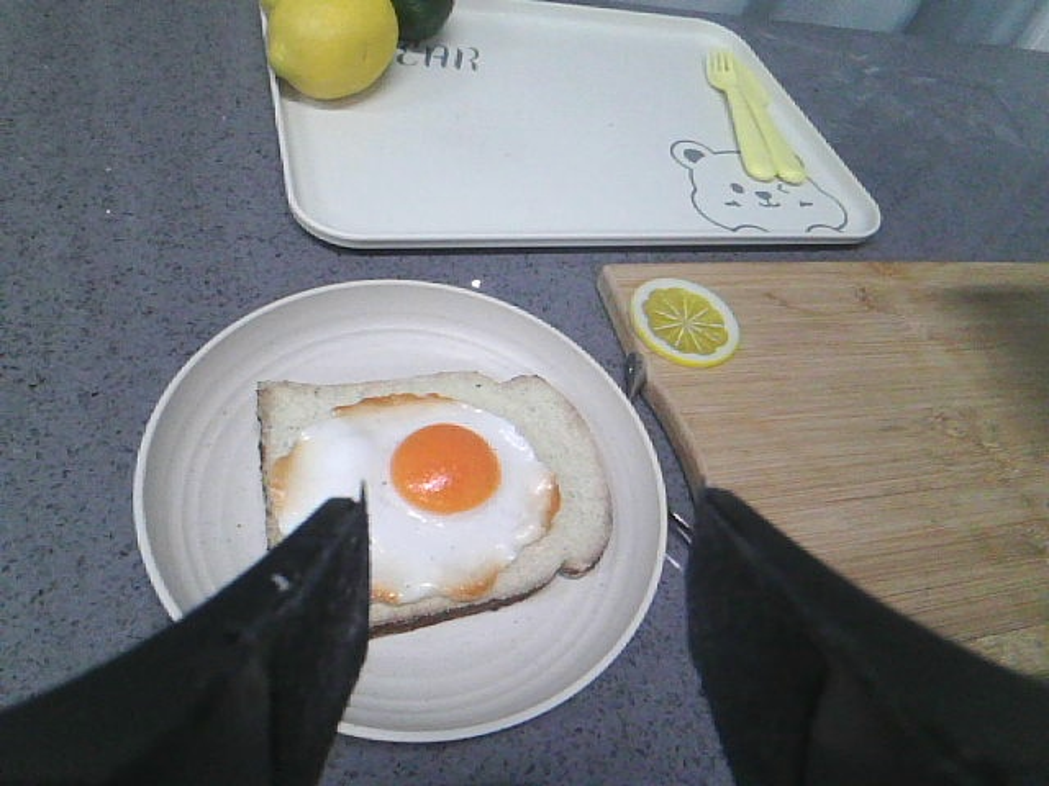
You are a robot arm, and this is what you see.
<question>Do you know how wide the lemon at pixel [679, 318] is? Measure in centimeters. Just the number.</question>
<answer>5.9</answer>
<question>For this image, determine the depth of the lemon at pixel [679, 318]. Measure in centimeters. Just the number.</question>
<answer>40.8</answer>
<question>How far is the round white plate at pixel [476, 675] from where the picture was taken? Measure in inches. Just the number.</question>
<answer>11.1</answer>
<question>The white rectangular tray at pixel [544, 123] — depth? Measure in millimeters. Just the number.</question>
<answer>530</answer>
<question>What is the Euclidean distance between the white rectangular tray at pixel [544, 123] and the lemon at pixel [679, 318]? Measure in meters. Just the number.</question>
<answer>0.192</answer>
